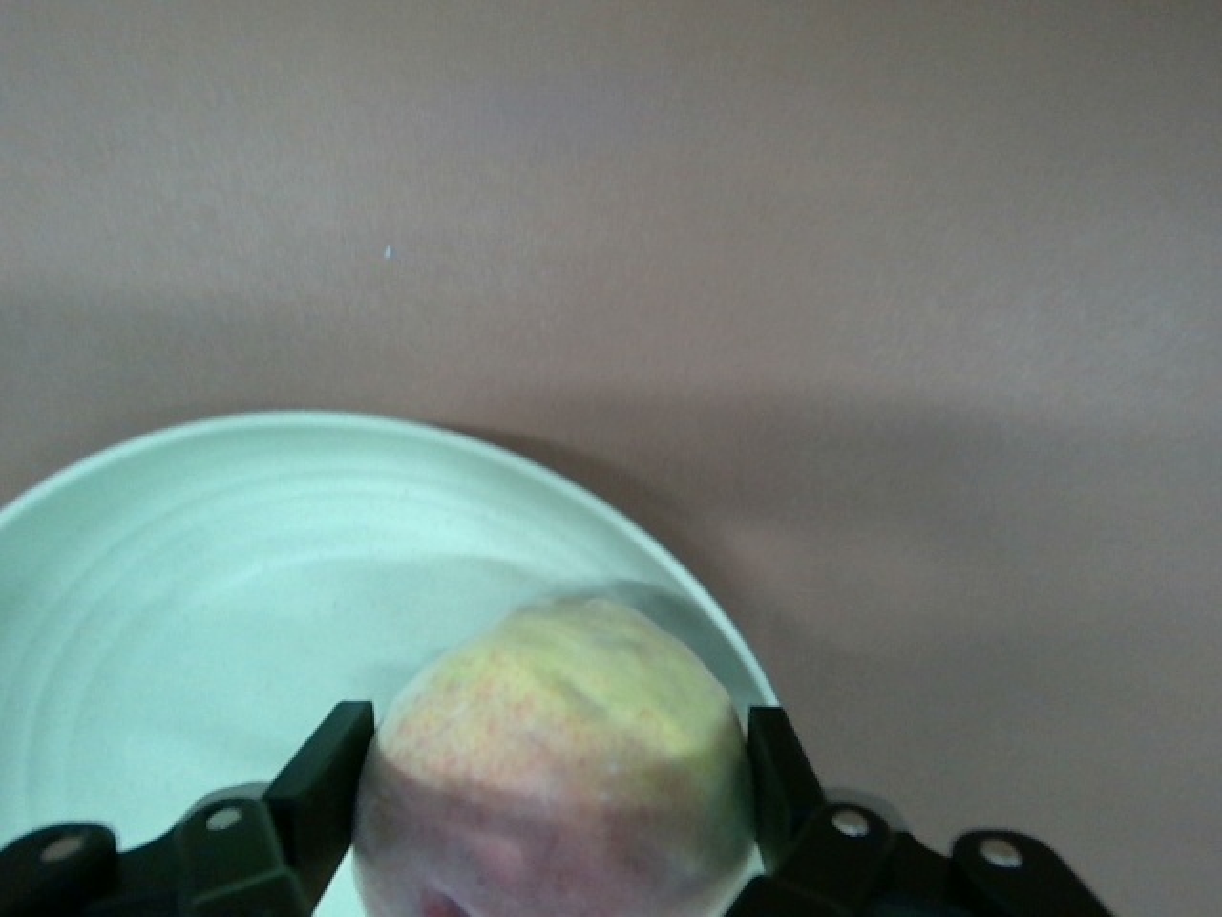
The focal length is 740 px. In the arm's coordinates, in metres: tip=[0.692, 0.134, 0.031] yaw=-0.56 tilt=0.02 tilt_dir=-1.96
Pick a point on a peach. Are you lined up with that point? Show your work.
Peach: pixel (558, 772)
Spot straight below the gripper: (567, 730)
Error right in the image ≈ 0.002 m
Error up in the image ≈ 0.016 m (measured in the arm's xy plane; from this camera angle, the point appears below the landing spot)
Image right, in the arm's axes = (cos(yaw), sin(yaw)) = (cos(-0.56), sin(-0.56)) = (0.847, -0.531)
Image up, in the arm's axes = (-sin(yaw), cos(yaw)) = (0.531, 0.847)
Move = error right * image right + error up * image up = 0.002 * (0.847, -0.531) + 0.016 * (0.531, 0.847) = (0.010, 0.012) m
New position = tip + move = (0.692, 0.134) + (0.010, 0.012) = (0.702, 0.146) m
Distance to move = sqrt(0.010^2 + 0.012^2) = 0.016 m
Lined up (within 0.02 m)? 0.016 < 0.02, so yes
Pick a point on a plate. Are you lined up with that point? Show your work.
Plate: pixel (222, 577)
Spot straight below the gripper: (567, 730)
Error right in the image ≈ -0.086 m
Error up in the image ≈ 0.028 m
Image right, in the arm's axes = (cos(yaw), sin(yaw)) = (cos(-0.56), sin(-0.56)) = (0.847, -0.531)
Image up, in the arm's axes = (-sin(yaw), cos(yaw)) = (0.531, 0.847)
Move = error right * image right + error up * image up = -0.086 * (0.847, -0.531) + 0.028 * (0.531, 0.847) = (-0.058, 0.069) m
New position = tip + move = (0.692, 0.134) + (-0.058, 0.069) = (0.634, 0.203) m
Distance to move = sqrt((-0.058)^2 + 0.069^2) = 0.090 m
Lined up (within 0.02 m)? 0.090 >= 0.02, so no
